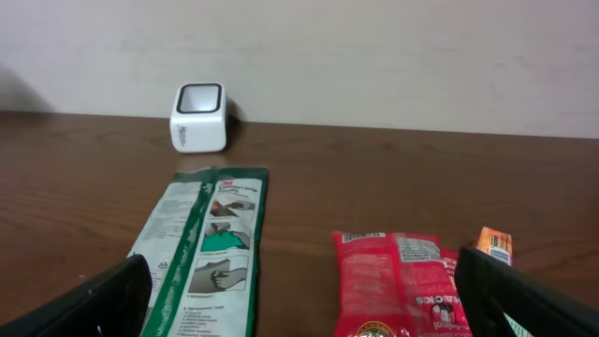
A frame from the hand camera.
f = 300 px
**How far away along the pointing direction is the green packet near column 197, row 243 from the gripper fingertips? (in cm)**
~18.1 centimetres

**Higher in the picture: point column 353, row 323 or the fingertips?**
the fingertips

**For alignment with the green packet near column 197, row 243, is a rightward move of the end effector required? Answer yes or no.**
no

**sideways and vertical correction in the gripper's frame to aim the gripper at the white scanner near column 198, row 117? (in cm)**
15.5 centimetres left / 5.5 centimetres down

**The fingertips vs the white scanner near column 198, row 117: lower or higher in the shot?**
lower

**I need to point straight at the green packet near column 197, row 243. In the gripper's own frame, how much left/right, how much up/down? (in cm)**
10.5 centimetres left / 13.2 centimetres down

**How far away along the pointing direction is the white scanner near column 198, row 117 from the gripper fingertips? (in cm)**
~39.0 centimetres

